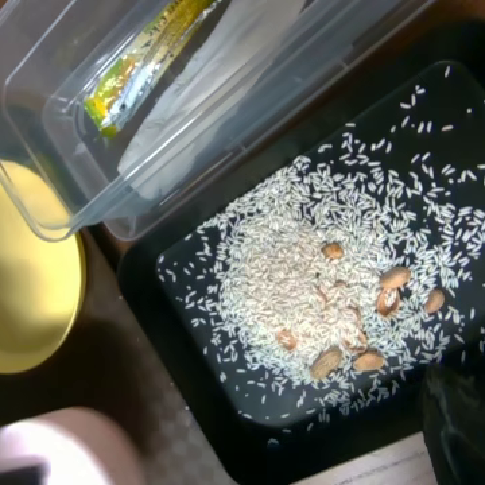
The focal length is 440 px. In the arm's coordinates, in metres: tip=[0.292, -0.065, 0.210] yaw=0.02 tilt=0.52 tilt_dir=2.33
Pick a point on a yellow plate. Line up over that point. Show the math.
Yellow plate: at (3, 278)
Where the gripper would land: (313, 276)
Error right in the image ≈ -0.274 m
Error up in the image ≈ -0.017 m
Image right, in the arm's axes = (cos(yaw), sin(yaw)) = (cos(0.02), sin(0.02)) = (1.000, 0.020)
Image up, in the arm's axes = (-sin(yaw), cos(yaw)) = (-0.020, 1.000)
Move = error right * image right + error up * image up = -0.274 * (1.000, 0.020) + (-0.017) * (-0.020, 1.000) = (-0.274, -0.022) m
New position = tip + move = (0.292, -0.065) + (-0.274, -0.022) = (0.018, -0.087) m
Length of the move = sqrt((-0.274)^2 + (-0.022)^2) = 0.275 m
Lined up to begin with (within 0.02 m)? 0.275 >= 0.02, so no
